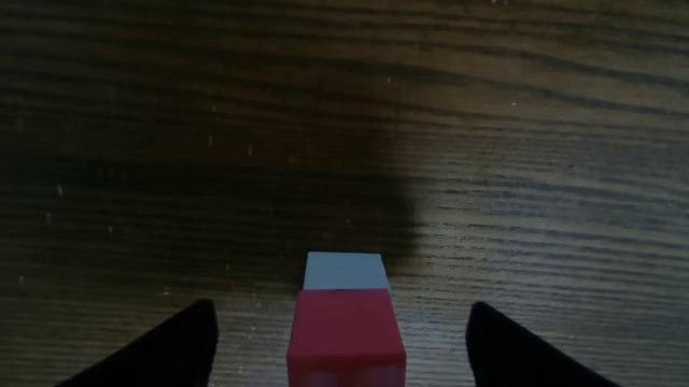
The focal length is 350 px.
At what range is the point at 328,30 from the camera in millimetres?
106

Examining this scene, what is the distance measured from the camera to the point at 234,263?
124 millimetres

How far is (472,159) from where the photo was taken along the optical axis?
0.117m

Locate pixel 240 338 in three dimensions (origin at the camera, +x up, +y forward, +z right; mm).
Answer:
(-55, 132, -37)

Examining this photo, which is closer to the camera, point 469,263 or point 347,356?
point 347,356

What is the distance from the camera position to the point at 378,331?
0.084 m

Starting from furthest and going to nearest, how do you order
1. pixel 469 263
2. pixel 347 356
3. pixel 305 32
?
pixel 469 263 → pixel 305 32 → pixel 347 356

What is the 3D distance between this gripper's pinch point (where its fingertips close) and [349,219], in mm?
37

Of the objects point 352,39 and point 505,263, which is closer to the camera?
point 352,39

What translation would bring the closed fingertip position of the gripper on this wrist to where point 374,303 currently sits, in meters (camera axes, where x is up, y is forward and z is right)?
(0.006, -0.002, 0.010)

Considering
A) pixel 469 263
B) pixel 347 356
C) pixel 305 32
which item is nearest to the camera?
pixel 347 356

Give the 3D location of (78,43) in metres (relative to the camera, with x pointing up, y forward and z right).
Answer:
(0.046, 0.105, -0.079)

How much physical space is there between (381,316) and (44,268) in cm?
12.1

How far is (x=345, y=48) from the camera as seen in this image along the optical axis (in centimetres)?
10.7

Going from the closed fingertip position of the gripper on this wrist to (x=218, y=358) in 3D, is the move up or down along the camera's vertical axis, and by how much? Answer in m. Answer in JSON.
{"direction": "down", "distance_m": 0.028}

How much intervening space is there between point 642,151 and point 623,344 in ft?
0.255

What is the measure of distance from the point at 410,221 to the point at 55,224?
0.403ft

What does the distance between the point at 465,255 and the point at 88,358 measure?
0.366 feet

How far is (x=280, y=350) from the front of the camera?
0.134 meters

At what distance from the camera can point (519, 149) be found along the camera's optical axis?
0.382 ft

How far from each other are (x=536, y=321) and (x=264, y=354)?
0.347ft

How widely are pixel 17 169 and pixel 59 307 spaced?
0.052 metres

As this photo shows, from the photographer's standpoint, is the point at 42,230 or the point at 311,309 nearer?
the point at 311,309

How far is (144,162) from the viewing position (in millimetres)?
115

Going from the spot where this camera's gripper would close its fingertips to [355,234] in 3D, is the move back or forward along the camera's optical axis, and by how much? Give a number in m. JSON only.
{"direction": "forward", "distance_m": 0.026}

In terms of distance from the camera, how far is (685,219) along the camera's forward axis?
0.408 feet

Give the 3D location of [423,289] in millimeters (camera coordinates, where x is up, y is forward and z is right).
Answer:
(-35, 129, 32)
